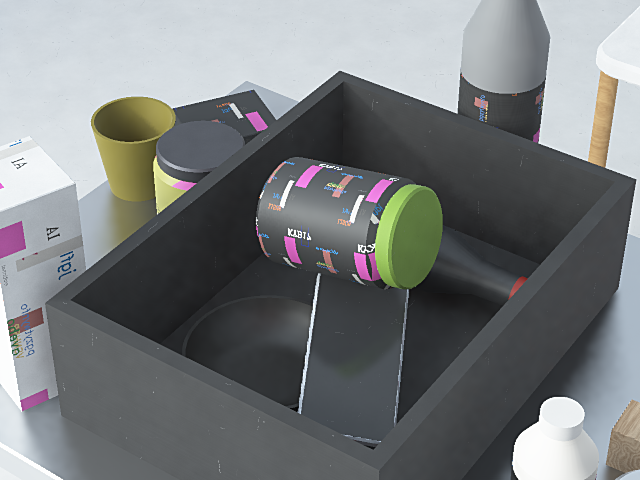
1. Need the closer of the cup at (131, 157) and the jar at (349, 223) to the camera.
the jar
2. Need the closer of the surface at (102, 44) and the phone at (354, 358) to the camera.
the phone at (354, 358)
3. Need the closer of the surface at (234, 172) and the surface at (348, 26) to the camera.
the surface at (234, 172)
4. Need the closer of the surface at (45, 304) and the surface at (446, 97) to the camera.
the surface at (45, 304)
5. Check: the surface at (234, 194) nearer than 0.7 m to camera?
no
